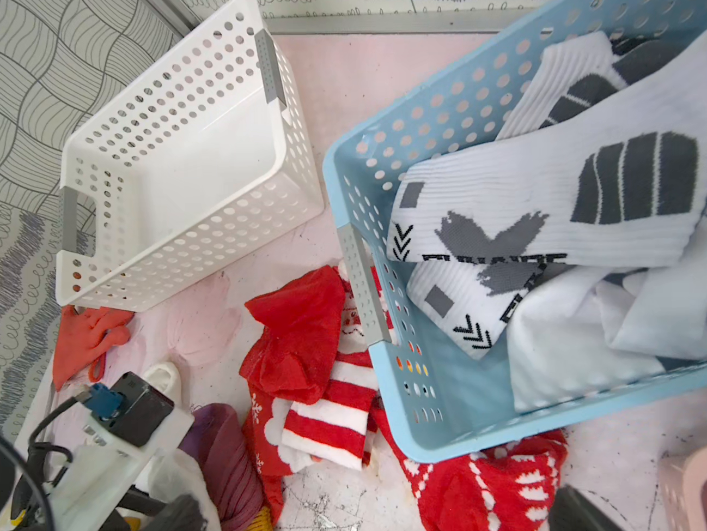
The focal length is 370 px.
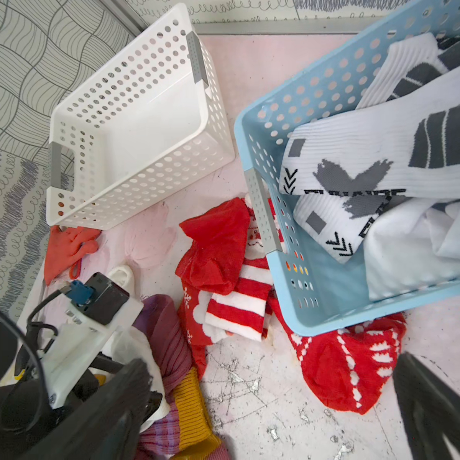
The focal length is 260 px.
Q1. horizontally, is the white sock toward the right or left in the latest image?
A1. Right.

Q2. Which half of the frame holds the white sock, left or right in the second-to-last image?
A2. Right.

